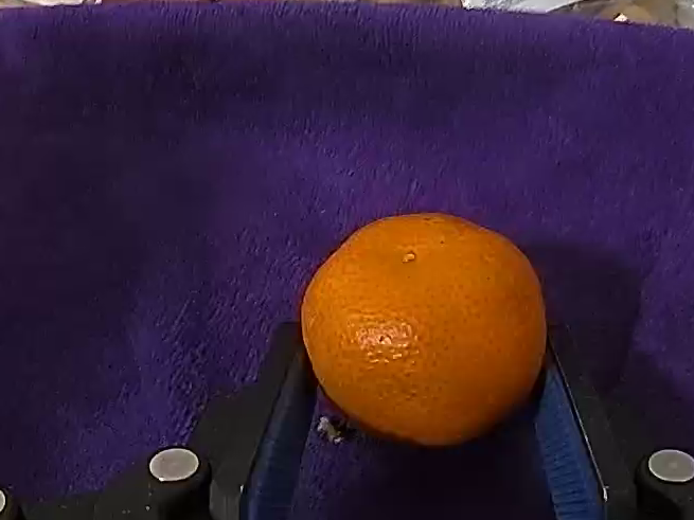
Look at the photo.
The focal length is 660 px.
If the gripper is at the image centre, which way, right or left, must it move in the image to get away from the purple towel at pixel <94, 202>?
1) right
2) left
1)
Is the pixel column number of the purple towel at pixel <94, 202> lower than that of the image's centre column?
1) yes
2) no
1)
